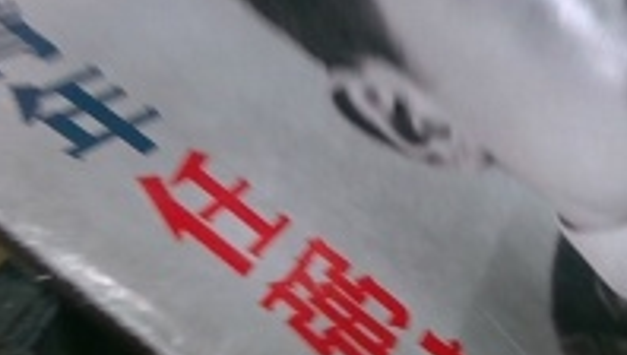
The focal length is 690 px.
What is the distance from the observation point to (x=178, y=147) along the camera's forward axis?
0.09 m

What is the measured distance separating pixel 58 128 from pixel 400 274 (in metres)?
0.05

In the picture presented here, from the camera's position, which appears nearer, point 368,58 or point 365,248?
point 365,248

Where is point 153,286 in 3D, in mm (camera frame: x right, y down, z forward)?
(-19, 13, 80)

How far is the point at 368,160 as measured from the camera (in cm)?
11.2

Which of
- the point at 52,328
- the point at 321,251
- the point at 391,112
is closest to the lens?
the point at 52,328

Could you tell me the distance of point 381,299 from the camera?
0.09 metres

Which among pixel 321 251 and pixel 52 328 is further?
pixel 321 251

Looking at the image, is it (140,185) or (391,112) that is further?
(391,112)

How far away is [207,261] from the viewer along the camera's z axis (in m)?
0.10

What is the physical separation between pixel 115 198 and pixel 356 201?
0.117ft

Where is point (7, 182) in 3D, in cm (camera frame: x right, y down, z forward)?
(-3.5, 0.1, 7.9)

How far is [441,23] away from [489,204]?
5.1cm

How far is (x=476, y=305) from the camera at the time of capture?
0.10 m

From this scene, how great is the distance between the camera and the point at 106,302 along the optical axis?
7.5 cm

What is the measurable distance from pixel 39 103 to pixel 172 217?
23 mm

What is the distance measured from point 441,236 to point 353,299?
0.02 metres

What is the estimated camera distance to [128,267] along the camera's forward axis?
7.9cm

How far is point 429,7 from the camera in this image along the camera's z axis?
0.15 meters

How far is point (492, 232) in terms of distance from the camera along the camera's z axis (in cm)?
11.0

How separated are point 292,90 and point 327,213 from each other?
2.6 cm

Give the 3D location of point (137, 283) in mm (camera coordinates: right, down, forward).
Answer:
(-20, 12, 79)

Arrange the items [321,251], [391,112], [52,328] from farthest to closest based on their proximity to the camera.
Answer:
[391,112] → [321,251] → [52,328]
